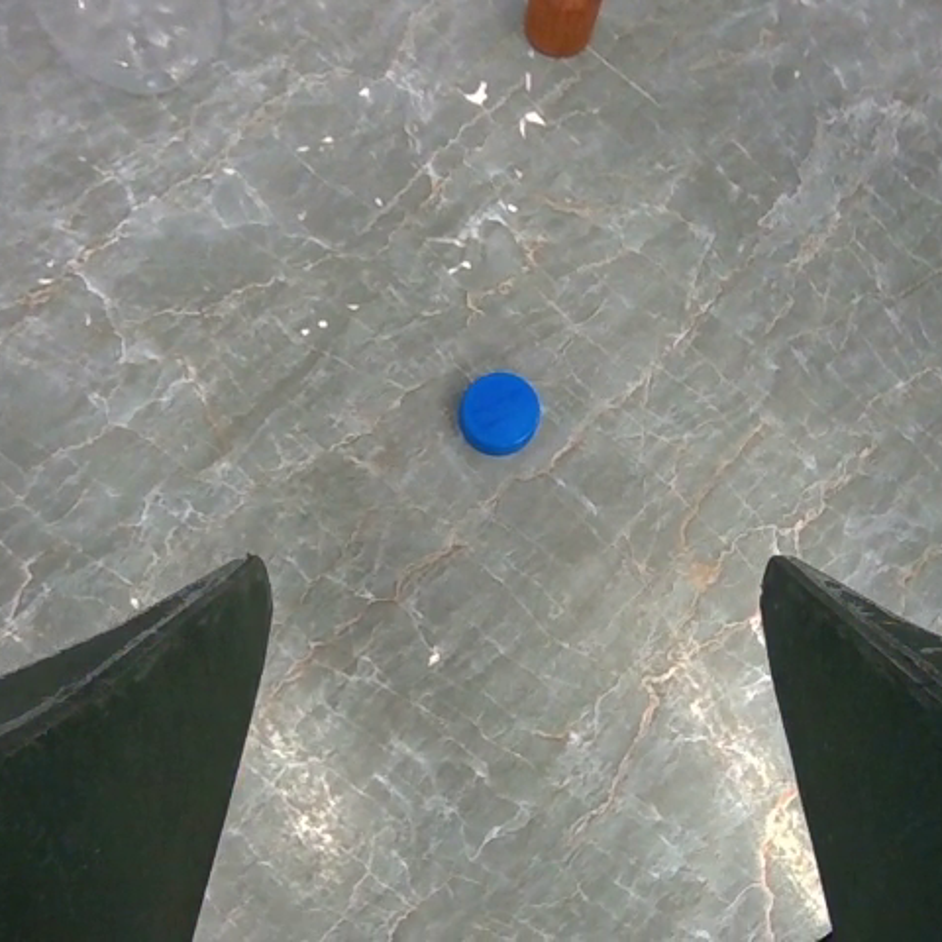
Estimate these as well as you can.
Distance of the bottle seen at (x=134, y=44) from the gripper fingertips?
approximately 301 mm
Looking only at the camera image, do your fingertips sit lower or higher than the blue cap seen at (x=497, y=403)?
lower
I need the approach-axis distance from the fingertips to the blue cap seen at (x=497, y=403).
approximately 139 mm
